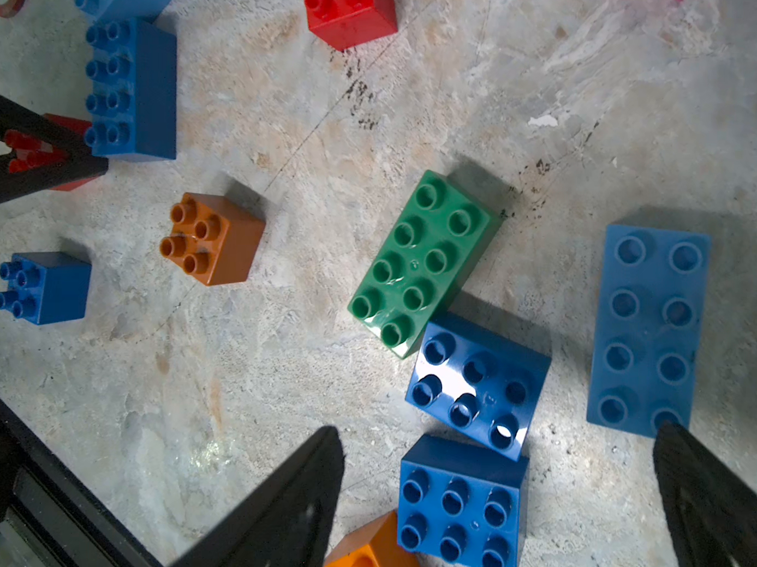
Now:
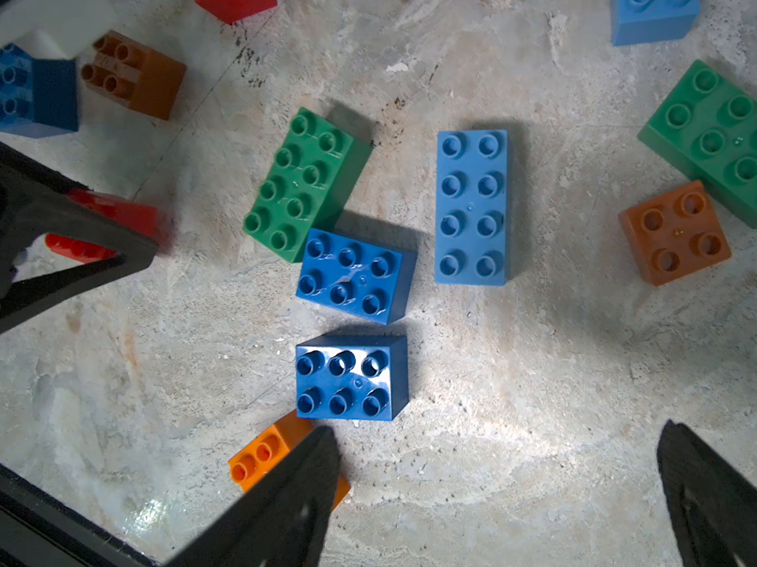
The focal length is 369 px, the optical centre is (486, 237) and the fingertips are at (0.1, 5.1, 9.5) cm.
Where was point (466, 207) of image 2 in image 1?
[643, 334]
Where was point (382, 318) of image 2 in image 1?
[514, 454]
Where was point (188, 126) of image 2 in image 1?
[288, 167]
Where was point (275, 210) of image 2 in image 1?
[388, 293]
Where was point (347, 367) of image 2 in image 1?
[464, 504]
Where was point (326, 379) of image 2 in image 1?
[436, 511]
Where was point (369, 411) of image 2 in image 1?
[489, 564]
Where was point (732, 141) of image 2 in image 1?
out of view
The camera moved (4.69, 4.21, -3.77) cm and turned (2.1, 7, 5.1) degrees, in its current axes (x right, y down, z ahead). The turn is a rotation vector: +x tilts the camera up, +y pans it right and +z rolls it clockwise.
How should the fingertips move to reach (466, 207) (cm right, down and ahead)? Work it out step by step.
In image 1: (643, 334)
Lens distortion: small
With the camera's turn undone = (643, 334) rotated by (-2.1, -7, -5.1) degrees = (602, 332)
Parallax in x = 602 - 466 = 136 px
Pixels from centre = 602 - 486 = 116 px
Depth = (focal length · move right - pixels from centre · move ahead) / parallax = (369 · 4.69 - 116 · (-3.77)) / 136 = (1730.61 - (-437.32)) / 136 = 2167.93 / 136 = 15.9 cm
Right of the camera = (x - centre x) · depth / focal length = (466 - 486) · 15.9 / 369 = -0.9 cm
Down from the camera = (y - centre y) · depth / focal length = (207 - 237) · 15.9 / 369 = -1.3 cm
Offset = (right, down, depth) - fingertips = (-0.9, -1.3, 15.9) - (0.1, 5.1, 9.5) = (-1.0, -6.4, 6.4) cm
If I closed now, would that point be between the fingertips? no
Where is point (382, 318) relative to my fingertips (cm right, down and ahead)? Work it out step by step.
In image 1: (514, 454)
Lens distortion: small
With the camera's turn undone = (514, 454) rotated by (-2.1, -7, -5.1) degrees = (489, 470)
Parallax in y = 470 - 318 = 152 px
Pixels from centre = 470 - 237 = 233 px
Depth = (focal length · move down - pixels from centre · move ahead) / parallax = (369 · 4.21 - 233 · (-3.77)) / 152 = (1553.49 - (-878.41)) / 152 = 2431.9 / 152 = 16.0 cm
Right of the camera ≈ -4.5 cm
Down from the camera ≈ 3.3 cm
Offset = (right, down, depth) - fingertips = (-4.5, 3.3, 16.0) - (0.1, 5.1, 9.5) = (-4.6, -1.8, 6.5) cm
If I closed now, would that point be between the fingertips? no
